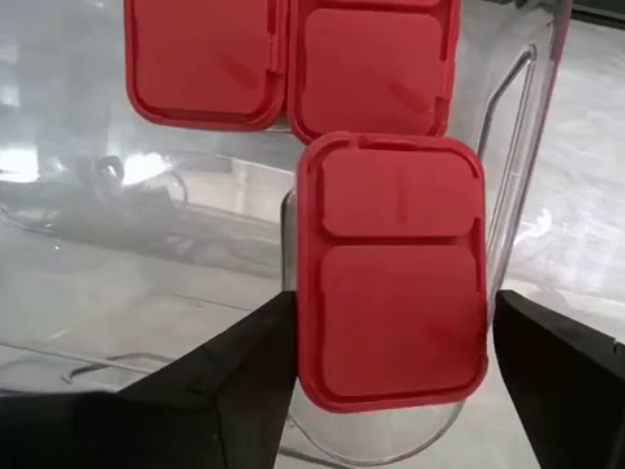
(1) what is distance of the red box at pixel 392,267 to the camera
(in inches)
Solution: About 3.9 inches from the camera.
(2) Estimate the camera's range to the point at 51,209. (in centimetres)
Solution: 24.5 centimetres or so.
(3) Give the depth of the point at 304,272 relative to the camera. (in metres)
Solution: Roughly 0.099 metres from the viewpoint.
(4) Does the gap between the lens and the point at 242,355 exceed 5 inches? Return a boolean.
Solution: False
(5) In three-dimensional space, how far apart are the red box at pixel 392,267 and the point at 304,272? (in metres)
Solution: Close to 0.021 metres.
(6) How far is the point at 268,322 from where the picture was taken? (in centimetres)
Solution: About 8.6 centimetres.
